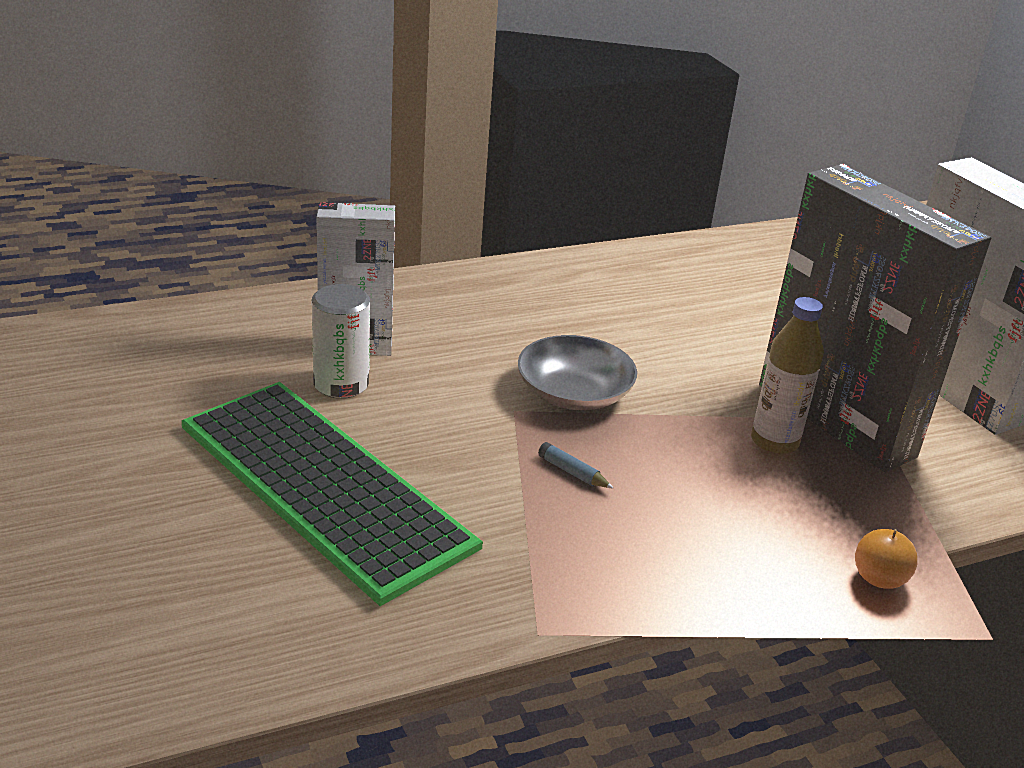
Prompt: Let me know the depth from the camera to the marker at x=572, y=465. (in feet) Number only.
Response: 4.3

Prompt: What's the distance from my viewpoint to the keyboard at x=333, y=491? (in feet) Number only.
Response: 4.0

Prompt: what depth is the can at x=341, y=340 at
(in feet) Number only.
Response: 4.4

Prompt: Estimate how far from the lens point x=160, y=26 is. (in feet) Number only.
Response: 12.5

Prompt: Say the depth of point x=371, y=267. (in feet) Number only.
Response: 4.6

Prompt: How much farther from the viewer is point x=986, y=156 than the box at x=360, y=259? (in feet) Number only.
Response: 1.7

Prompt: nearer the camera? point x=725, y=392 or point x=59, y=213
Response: point x=725, y=392

